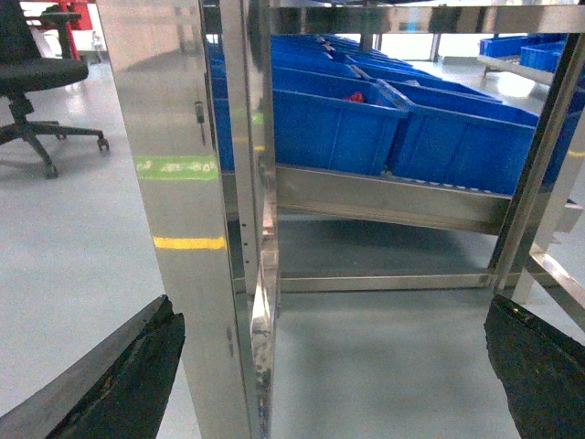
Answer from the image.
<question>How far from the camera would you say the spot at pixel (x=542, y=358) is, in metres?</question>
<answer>That's 0.079 m.</answer>
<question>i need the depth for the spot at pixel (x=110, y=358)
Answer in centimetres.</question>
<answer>I'd say 7.3 cm.</answer>
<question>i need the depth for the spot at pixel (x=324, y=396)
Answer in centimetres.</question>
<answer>The spot at pixel (x=324, y=396) sits about 70.4 cm away.</answer>
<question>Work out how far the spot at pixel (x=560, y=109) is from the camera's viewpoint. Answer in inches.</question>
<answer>27.4 in.</answer>
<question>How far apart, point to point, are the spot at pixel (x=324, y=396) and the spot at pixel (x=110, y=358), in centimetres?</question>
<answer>About 70.5 cm.</answer>
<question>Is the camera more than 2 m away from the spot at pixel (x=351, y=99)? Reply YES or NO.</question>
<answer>NO.</answer>
